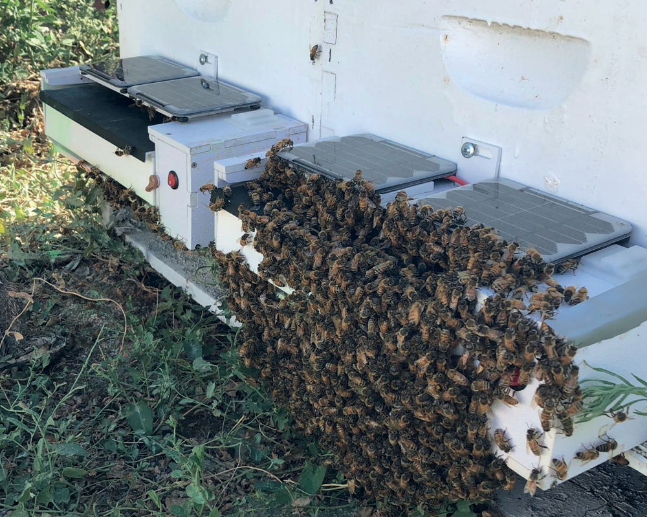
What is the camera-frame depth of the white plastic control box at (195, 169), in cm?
61.3
